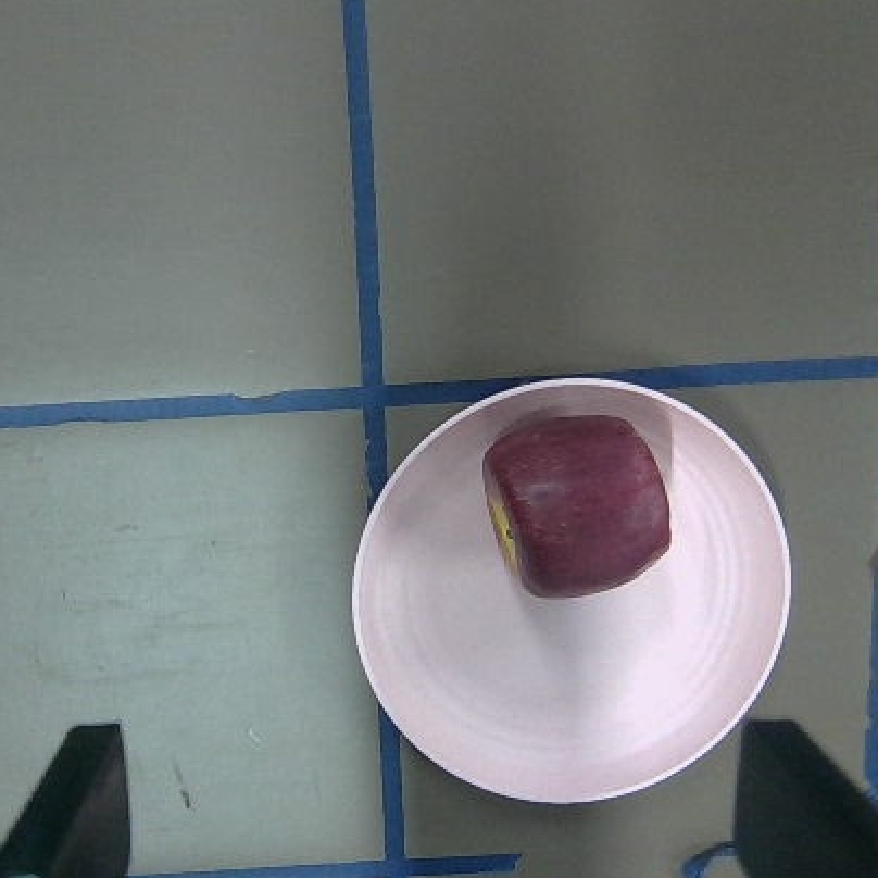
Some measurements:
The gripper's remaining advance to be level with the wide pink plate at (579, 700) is 31.0 centimetres.
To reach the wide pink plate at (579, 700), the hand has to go right.
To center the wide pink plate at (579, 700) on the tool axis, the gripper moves 8.8 centimetres to the right and 12.2 centimetres down.
